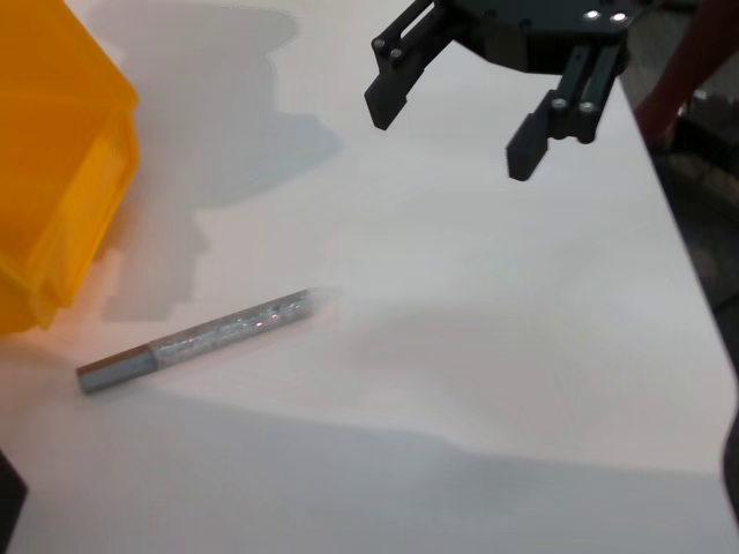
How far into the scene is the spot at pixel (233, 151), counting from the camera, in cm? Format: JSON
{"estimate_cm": 43.4}

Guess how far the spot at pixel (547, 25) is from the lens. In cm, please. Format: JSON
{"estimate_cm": 26.6}

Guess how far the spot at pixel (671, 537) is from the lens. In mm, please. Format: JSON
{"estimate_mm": 292}

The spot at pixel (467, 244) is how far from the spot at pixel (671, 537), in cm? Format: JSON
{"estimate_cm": 17.6}

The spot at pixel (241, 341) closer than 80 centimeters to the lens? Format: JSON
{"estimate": true}

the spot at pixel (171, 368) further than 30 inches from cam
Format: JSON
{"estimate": false}

